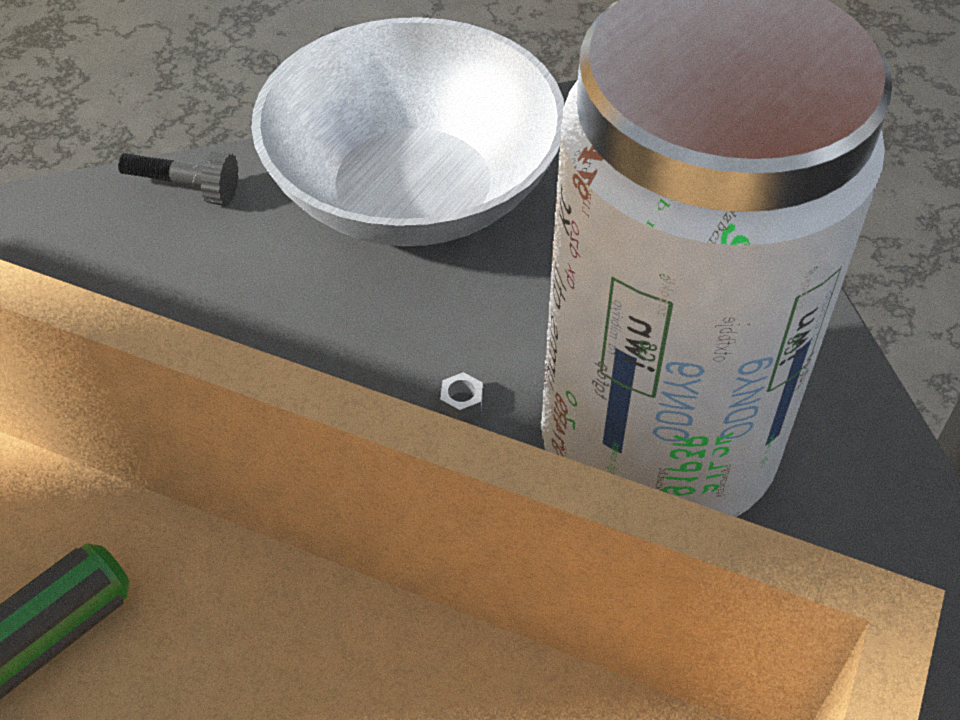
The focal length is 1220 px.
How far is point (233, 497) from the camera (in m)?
0.35
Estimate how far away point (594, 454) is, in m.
0.34
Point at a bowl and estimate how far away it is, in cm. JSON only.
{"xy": [408, 129], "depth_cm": 46.6}
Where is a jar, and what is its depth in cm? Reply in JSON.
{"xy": [705, 234], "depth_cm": 26.0}
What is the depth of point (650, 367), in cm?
29.7
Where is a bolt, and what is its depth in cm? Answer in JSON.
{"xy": [207, 176], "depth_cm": 43.3}
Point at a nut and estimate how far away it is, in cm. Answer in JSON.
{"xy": [461, 386], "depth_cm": 39.1}
